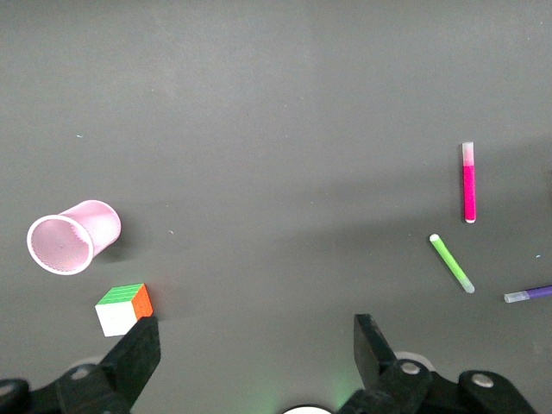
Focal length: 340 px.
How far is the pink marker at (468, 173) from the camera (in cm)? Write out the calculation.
Actual size: about 13.1 cm
Opposite edges: (468, 142), (470, 222)
Size in pixels = sqrt((470 - 468)^2 + (222 - 142)^2) = 80 px
Distance from the camera = focal length * actual size / size in pixels = 340 * 13.1 / 80 = 55.7 cm
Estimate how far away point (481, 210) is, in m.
0.55
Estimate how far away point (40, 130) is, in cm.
51.2
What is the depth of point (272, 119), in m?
0.51
